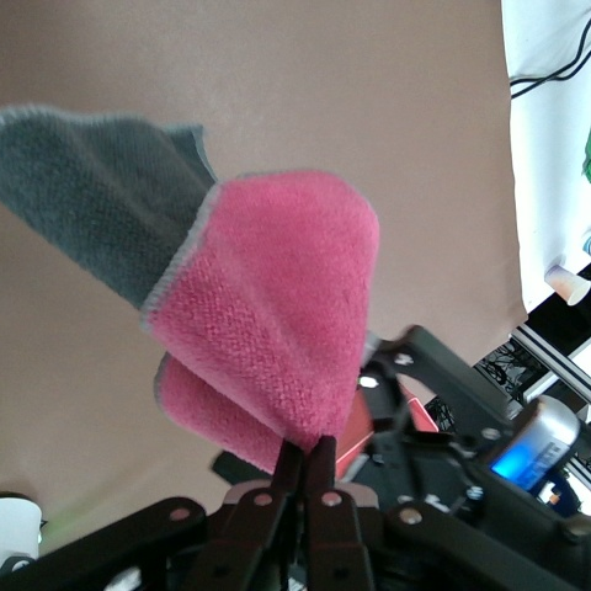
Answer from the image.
What length does the pink cloth at <256, 310> have?
=> 4.1 in
Let's figure out how wide the pink cloth at <256, 310> is.
=> 2.7 in
